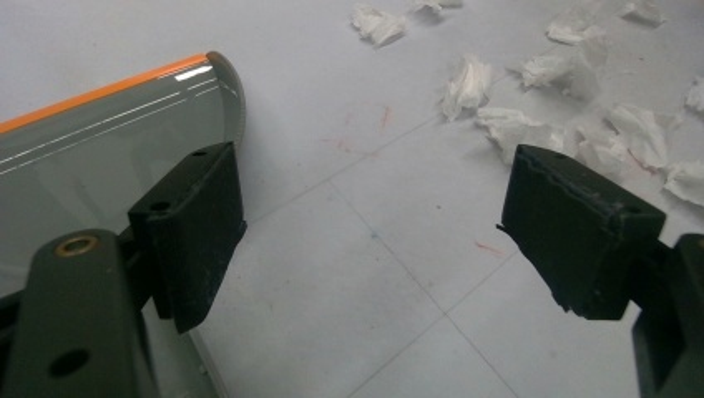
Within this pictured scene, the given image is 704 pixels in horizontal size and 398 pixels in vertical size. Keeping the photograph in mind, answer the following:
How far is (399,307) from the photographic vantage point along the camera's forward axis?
6.36 inches

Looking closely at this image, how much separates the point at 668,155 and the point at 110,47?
373mm

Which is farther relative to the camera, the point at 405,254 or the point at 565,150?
the point at 565,150

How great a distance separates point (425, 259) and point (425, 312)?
2.6 cm

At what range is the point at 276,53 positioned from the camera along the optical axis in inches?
10.13

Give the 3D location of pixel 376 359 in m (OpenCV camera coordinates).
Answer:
(0.011, 0.067, 0.149)

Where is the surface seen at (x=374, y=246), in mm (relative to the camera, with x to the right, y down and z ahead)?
(12, 24, 178)

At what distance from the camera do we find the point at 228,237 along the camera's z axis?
0.095 metres

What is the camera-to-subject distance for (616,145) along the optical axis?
0.217 m

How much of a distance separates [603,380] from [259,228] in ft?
0.542

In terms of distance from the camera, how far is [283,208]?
18.8 centimetres

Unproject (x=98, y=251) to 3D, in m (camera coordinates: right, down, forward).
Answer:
(-0.048, 0.010, 0.067)

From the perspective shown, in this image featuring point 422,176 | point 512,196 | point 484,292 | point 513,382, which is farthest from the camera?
point 422,176

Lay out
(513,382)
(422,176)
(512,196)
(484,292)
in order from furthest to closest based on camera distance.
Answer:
(422,176) > (484,292) > (513,382) > (512,196)

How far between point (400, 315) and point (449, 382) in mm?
32

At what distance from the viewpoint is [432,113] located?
0.229m

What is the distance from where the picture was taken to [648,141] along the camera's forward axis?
212 millimetres

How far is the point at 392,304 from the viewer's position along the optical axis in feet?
0.533

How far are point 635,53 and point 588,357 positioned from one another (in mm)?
239

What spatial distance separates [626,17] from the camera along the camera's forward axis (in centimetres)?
29.4

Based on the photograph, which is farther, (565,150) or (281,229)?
(565,150)

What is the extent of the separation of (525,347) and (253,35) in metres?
0.264

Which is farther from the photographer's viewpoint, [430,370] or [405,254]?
[405,254]
